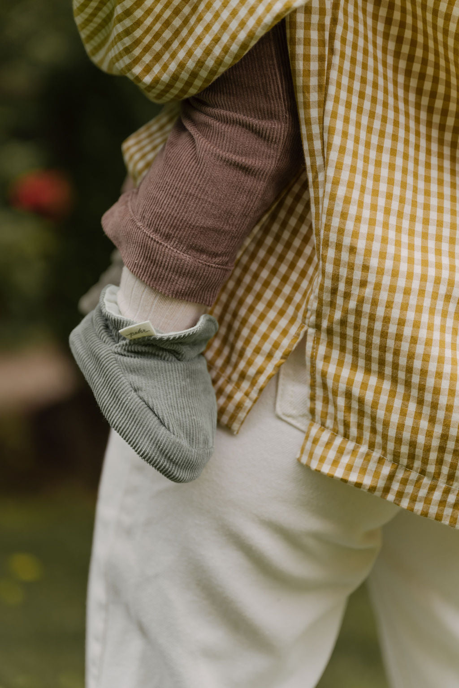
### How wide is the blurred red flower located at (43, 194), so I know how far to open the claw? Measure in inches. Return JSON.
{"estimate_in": 3}

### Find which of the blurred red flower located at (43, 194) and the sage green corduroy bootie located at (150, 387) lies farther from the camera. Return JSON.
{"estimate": "blurred red flower"}

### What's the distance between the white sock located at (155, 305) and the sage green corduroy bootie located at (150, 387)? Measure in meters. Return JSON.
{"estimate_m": 0.05}

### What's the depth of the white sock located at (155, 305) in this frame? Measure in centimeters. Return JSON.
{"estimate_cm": 57}

